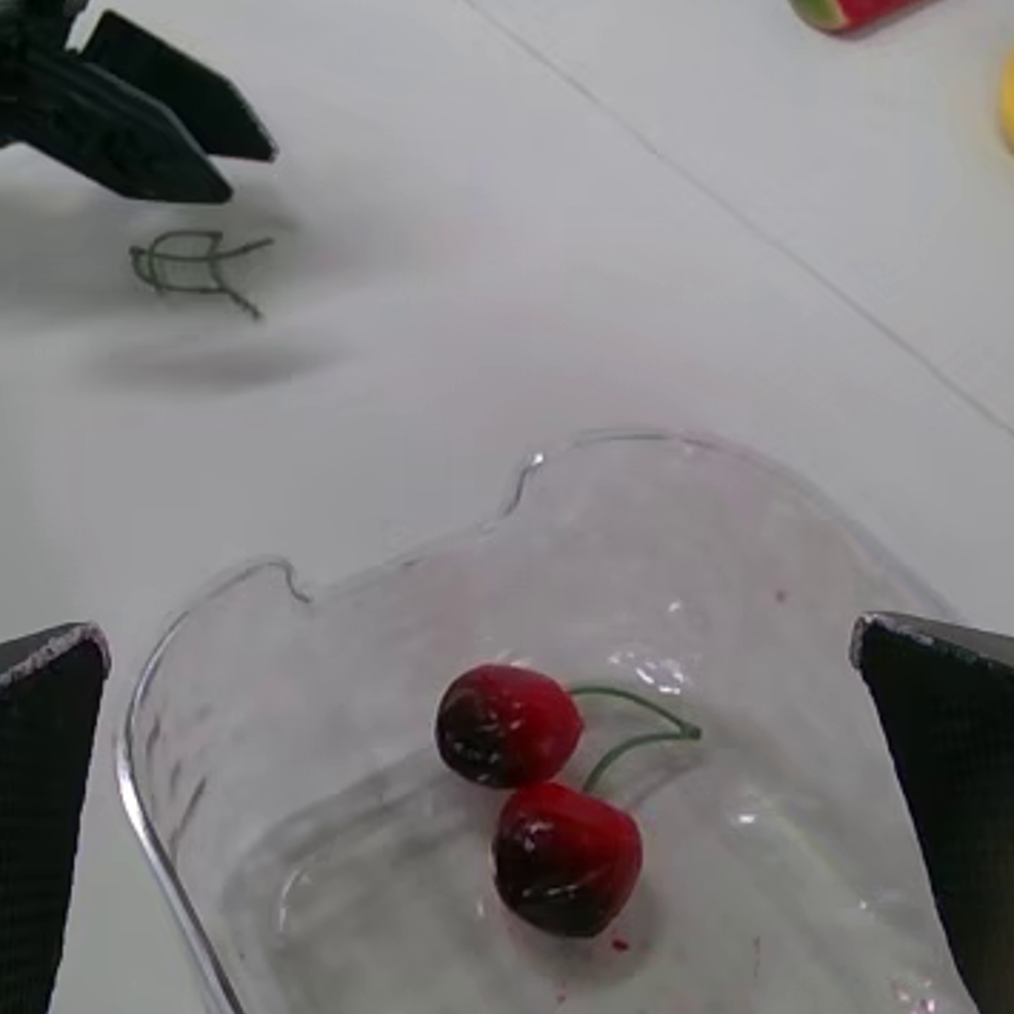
Determine whether the cherry seen at (507, 729) is narrower than 70 millimetres. True or false? True
How far away does the cherry seen at (507, 729) sit from the point where this was shot? Reply in plain English. In camera coordinates, the cherry seen at (507, 729) has a depth of 243 millimetres.
